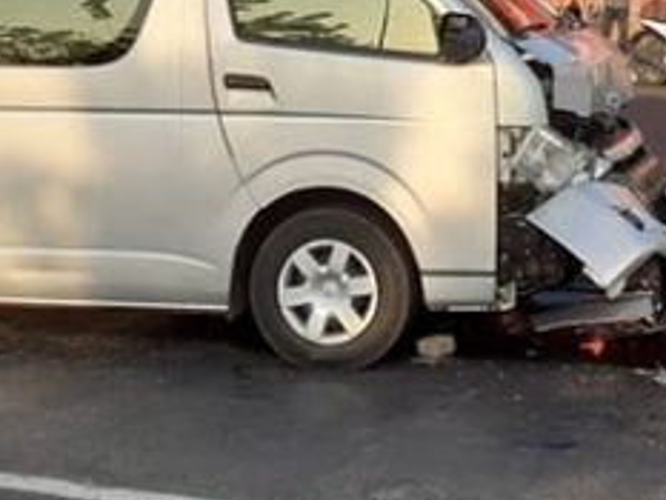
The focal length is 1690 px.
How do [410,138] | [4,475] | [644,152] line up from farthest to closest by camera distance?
[644,152] → [410,138] → [4,475]

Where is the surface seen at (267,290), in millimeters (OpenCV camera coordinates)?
(-273, 166, 7205)

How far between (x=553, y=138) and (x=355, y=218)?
891mm

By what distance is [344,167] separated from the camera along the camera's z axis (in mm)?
7000

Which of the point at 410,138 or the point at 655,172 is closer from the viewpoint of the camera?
the point at 410,138

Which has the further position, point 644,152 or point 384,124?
point 644,152

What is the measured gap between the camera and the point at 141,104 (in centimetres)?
722

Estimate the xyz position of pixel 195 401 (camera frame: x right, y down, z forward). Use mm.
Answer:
(-534, 591, 6781)

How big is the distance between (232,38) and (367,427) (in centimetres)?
181

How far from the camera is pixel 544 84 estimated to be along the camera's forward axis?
7.15 m

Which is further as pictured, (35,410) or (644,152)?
(644,152)

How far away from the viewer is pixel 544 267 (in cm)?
712

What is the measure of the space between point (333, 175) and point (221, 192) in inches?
19.5

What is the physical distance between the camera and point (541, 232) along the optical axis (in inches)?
277

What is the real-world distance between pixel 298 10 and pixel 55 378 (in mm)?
1842

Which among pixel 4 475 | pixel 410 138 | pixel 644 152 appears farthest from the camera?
pixel 644 152

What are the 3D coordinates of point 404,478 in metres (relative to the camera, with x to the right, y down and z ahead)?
(0.24, 0.76, 5.69)

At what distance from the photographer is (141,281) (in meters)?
7.36

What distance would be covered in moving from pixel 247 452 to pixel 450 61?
186cm

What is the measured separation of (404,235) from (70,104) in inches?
60.9

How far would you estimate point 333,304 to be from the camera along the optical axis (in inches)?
281

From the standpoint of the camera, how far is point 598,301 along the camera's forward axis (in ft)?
23.6

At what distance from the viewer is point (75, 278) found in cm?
742
